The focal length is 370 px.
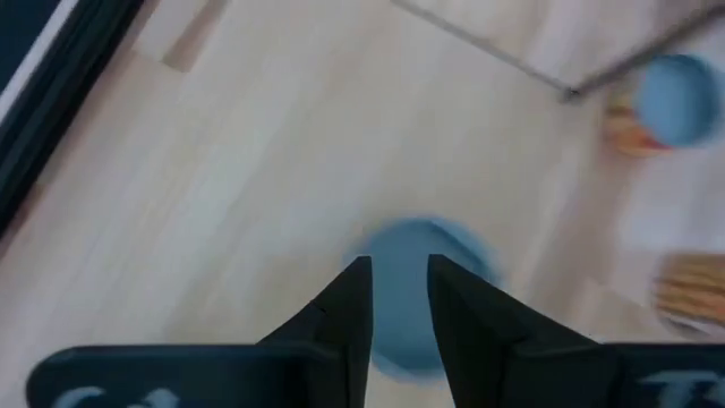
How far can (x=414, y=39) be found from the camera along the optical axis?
252mm

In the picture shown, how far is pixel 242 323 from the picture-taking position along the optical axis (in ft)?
0.760

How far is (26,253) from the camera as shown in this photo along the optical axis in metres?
0.224

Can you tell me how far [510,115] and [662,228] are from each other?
0.445ft

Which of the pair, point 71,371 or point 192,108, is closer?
point 71,371

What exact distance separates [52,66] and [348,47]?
0.593 ft

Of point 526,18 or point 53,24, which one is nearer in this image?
point 53,24

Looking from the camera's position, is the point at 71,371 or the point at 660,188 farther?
the point at 660,188

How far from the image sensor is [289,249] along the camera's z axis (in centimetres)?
23.7

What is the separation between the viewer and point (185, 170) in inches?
9.18

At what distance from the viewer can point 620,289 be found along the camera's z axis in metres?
0.252

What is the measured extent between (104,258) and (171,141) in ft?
0.277

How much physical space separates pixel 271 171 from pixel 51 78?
14.1cm

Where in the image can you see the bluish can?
[419, 245]

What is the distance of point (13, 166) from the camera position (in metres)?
0.218

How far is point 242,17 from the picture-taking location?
0.241 metres

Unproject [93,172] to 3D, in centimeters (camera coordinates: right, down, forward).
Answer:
(-17.2, -2.2, 23.0)

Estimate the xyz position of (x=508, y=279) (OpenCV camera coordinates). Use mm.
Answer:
(96, 48, 247)
